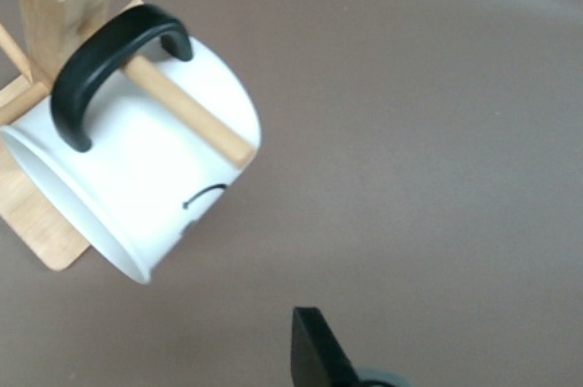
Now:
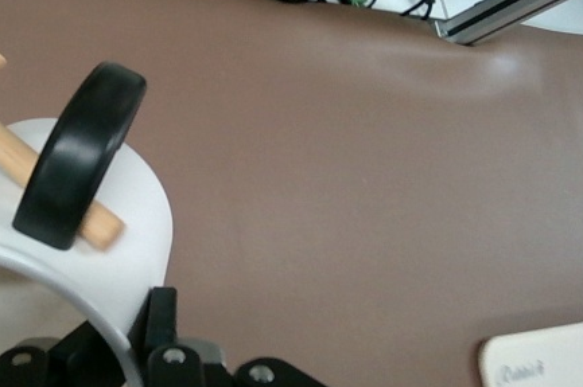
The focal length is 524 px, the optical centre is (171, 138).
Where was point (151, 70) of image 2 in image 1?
[272, 9]
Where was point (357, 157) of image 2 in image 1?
[489, 90]
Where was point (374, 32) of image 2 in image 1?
out of view
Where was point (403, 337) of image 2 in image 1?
[535, 273]
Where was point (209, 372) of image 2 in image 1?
on the gripper
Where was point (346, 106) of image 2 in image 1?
[478, 37]
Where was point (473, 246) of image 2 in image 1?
out of view
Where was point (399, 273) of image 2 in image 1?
[533, 209]
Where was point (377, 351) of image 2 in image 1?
[505, 284]
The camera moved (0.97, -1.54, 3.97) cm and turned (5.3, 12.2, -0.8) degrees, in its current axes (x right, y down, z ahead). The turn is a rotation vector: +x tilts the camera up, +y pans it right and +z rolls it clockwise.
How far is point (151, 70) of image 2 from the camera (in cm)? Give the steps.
Same point in image 1: (272, 9)
Lens distortion: small
Corrected for the turn = (272, 9) rotated by (-5.3, -12.2, 0.8) degrees = (160, 62)
Shift in x = 160 - 151 = 9 px, too small to triangulate
Depth ≈ 55.3 cm
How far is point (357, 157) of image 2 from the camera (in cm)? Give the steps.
Same point in image 1: (489, 90)
Lens distortion: small
Corrected for the turn = (489, 90) rotated by (-5.3, -12.2, 0.8) degrees = (351, 144)
Shift in y = 144 - 157 = -13 px
Pixels from centre = 144 - 138 = 6 px
Depth = (focal length × move down - pixels from centre × move ahead) / shift = (524 × (-1.54) - 6 × 3.97) / (-13) = (-806.96 - 23.82) / (-13) = -830.78 / (-13) = 63.9 cm
